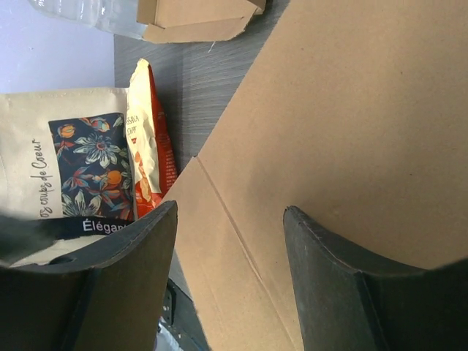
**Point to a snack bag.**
(148,142)

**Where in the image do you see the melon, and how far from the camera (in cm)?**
Not found

